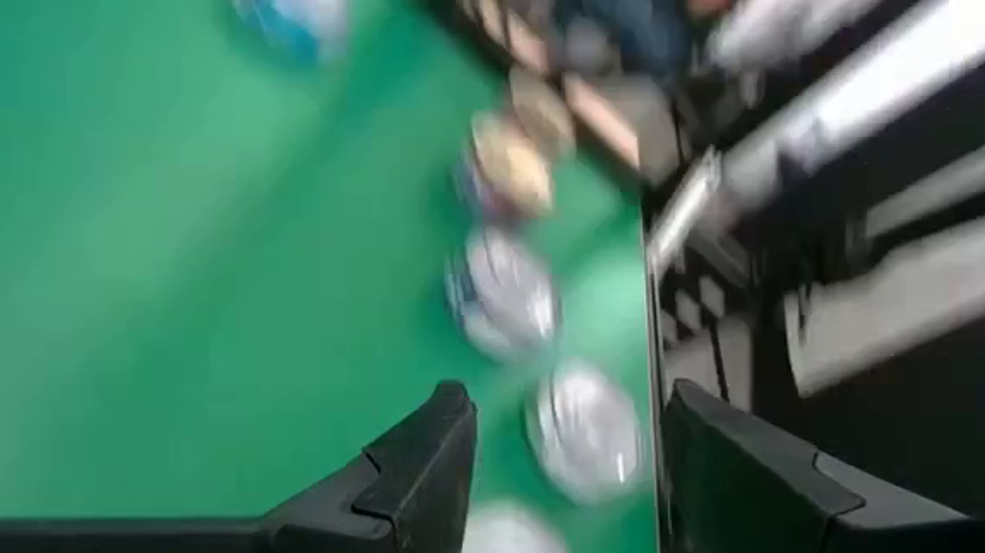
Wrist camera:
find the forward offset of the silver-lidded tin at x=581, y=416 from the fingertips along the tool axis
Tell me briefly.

It's 22.1 centimeters.

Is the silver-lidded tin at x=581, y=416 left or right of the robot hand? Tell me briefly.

It's right for the silver-lidded tin at x=581, y=416.

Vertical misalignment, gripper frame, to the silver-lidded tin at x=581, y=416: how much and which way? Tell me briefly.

Roughly 13.2 centimeters down.

